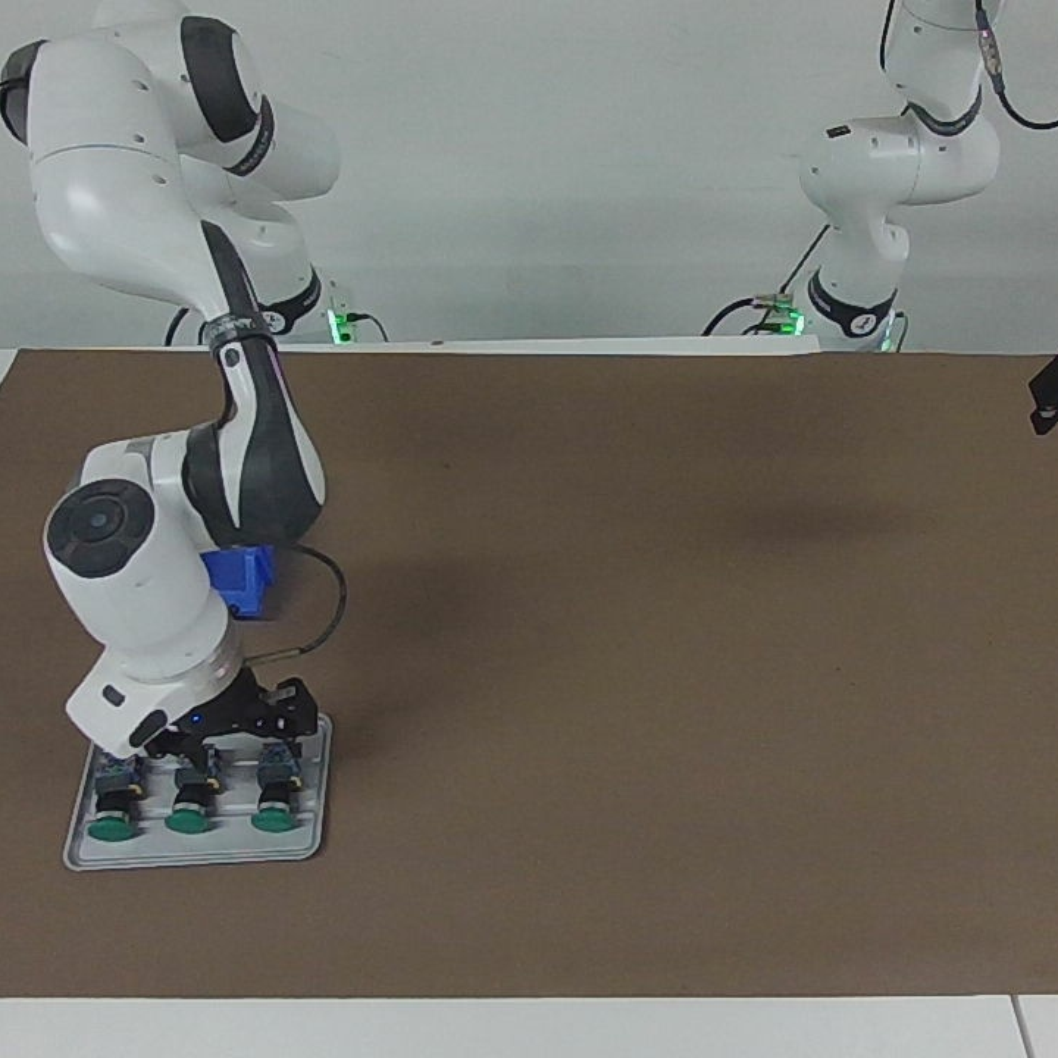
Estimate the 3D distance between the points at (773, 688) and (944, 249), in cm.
134.5
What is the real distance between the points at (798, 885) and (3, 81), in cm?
98.8
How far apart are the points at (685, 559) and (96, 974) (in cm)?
70.3
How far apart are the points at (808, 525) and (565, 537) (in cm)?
29.2
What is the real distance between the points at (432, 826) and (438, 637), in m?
0.207
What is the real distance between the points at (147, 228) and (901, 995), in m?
0.880
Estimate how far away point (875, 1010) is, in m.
0.778
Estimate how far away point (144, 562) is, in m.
0.581
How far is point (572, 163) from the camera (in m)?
1.697
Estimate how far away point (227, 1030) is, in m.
0.763
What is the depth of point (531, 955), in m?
0.797
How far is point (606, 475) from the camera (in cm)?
112.3
